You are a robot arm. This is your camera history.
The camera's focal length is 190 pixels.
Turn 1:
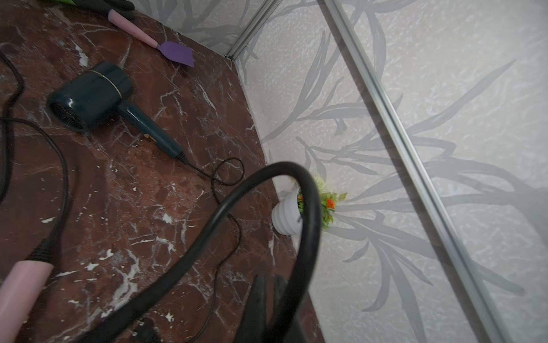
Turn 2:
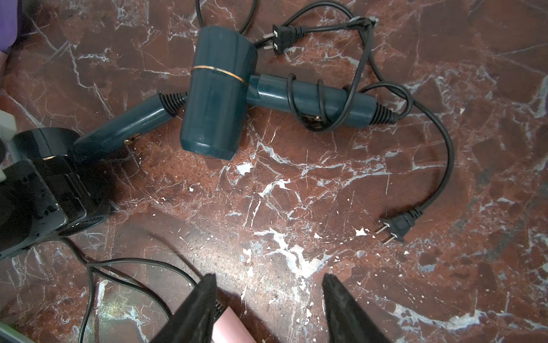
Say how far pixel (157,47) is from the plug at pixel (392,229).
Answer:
Roughly 37.1 centimeters in a straight line.
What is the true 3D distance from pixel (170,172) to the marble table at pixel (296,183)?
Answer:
I'd say 17.0 centimeters.
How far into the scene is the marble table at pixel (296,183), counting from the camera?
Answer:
The depth is 23.7 centimeters.
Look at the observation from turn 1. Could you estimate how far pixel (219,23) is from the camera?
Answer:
Approximately 70.8 centimeters.
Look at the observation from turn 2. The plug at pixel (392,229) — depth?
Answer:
Around 20.7 centimeters.
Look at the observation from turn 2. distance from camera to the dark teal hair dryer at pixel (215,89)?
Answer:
Its depth is about 19.1 centimeters.
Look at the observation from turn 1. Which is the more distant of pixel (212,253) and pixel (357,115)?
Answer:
Looks like pixel (357,115).
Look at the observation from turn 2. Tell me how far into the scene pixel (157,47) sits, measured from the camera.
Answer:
Close to 27.0 centimeters.
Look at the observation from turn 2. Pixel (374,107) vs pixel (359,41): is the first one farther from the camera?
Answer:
no
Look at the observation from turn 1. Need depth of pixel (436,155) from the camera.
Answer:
Close to 43.1 centimeters.
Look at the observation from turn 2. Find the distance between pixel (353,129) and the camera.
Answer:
Depth: 22.8 centimeters.
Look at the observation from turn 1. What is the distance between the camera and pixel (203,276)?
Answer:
I'd estimate 38.9 centimeters.
